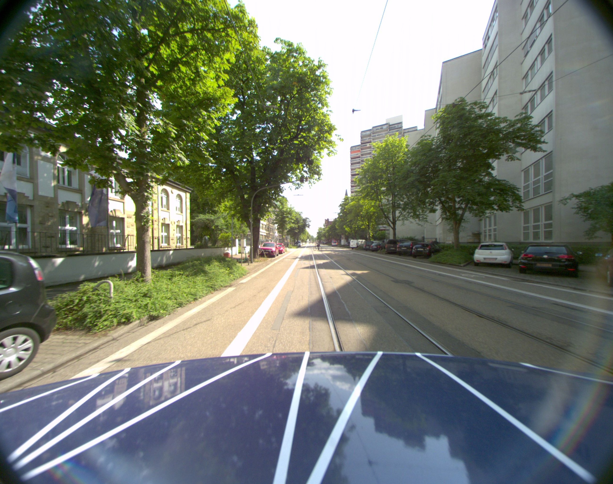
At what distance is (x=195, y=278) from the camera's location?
7.79 meters

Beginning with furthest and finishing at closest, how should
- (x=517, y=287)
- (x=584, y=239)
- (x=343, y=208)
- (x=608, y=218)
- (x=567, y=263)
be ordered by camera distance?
1. (x=343, y=208)
2. (x=584, y=239)
3. (x=608, y=218)
4. (x=567, y=263)
5. (x=517, y=287)

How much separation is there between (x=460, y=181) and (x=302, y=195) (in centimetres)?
2226

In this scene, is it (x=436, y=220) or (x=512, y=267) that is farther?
(x=436, y=220)

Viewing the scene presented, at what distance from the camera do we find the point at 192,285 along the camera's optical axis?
6.80 metres

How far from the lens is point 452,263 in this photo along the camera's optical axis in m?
13.8

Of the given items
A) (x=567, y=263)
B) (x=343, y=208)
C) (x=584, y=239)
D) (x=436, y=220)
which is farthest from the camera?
(x=343, y=208)

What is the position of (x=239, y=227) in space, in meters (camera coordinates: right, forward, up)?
(-13.36, 42.35, 3.39)

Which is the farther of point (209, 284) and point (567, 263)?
point (567, 263)

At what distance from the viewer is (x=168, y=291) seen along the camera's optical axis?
6.11m

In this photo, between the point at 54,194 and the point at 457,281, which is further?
the point at 54,194

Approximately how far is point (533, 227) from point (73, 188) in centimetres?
3455

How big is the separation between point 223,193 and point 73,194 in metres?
9.41

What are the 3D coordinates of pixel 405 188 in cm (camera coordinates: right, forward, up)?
(958, 2109, 543)

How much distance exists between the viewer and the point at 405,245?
22.3m

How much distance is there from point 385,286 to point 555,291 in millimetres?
5485

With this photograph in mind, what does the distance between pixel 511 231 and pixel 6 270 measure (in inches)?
1153

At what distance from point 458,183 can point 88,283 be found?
798 inches

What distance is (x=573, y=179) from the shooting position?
14.8m

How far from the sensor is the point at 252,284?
9.16 meters

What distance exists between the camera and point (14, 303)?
2.76m

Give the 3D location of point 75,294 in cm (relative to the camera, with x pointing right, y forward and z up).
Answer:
(-515, 476, -112)

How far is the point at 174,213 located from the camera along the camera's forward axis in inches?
912
